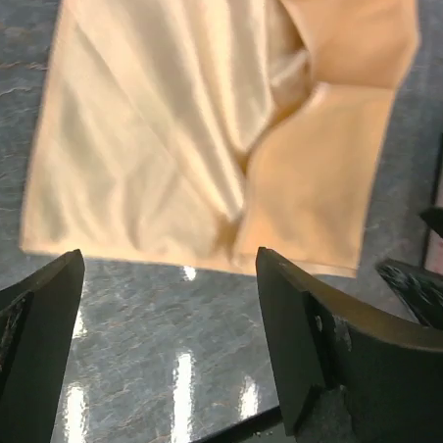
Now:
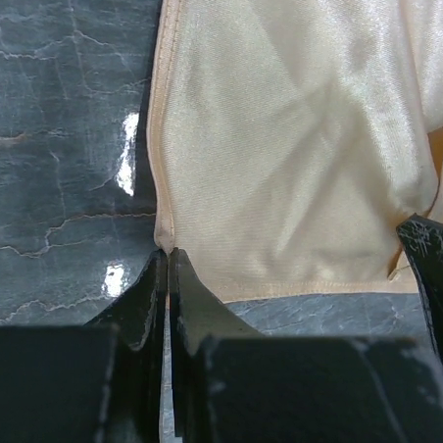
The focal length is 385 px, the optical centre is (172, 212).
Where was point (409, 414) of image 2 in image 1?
on the gripper
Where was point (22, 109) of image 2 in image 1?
out of view
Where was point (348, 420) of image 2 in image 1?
on the gripper
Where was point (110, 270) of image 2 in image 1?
hidden
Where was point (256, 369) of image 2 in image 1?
on the gripper
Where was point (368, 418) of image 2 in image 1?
on the gripper
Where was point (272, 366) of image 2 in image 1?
on the gripper
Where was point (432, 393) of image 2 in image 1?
on the gripper
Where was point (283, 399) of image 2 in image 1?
on the gripper
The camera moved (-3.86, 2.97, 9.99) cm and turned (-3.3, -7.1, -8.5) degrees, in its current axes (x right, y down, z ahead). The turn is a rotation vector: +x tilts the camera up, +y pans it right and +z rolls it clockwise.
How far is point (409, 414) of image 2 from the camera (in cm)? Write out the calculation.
Match in image 1: it moves with the camera, so can't triangulate
Estimated depth ≈ 3.0 cm
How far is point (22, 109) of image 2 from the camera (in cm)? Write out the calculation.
Match in image 1: out of view, so can't triangulate
Estimated depth ≈ 12.3 cm
